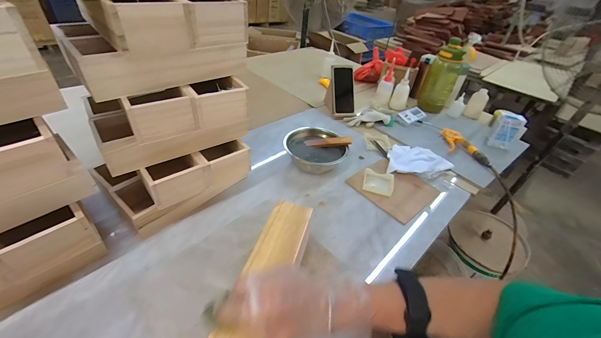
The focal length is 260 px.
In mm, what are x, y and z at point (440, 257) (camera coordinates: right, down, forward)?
(622, 392, 1167)

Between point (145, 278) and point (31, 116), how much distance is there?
286 millimetres

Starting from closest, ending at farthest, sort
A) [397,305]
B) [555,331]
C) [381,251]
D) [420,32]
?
[555,331] → [397,305] → [381,251] → [420,32]

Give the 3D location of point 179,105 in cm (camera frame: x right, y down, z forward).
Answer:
(-19.9, -10.4, 43.3)

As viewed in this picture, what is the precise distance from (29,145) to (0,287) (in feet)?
0.71

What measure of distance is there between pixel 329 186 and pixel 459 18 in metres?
2.04

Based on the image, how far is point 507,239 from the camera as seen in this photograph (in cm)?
116.7

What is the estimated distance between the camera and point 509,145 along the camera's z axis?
0.93 metres

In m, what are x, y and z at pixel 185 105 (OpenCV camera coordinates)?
(-0.191, -0.105, 0.437)

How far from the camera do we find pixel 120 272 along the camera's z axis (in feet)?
1.48

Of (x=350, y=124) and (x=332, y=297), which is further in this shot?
(x=350, y=124)

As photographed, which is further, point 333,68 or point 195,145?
point 333,68

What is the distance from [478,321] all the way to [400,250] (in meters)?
0.26

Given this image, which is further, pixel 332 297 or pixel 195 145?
pixel 195 145

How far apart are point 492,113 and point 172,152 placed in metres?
1.25

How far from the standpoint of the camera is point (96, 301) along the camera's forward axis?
0.42m

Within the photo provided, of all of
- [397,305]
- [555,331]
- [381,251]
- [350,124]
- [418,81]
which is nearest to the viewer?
[555,331]

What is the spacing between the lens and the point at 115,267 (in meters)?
0.46

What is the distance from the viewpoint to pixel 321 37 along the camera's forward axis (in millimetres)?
2585

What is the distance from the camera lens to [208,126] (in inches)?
18.94

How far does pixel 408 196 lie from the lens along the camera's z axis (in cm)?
68.3

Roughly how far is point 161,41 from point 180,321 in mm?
417

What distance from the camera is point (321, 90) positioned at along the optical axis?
1210mm
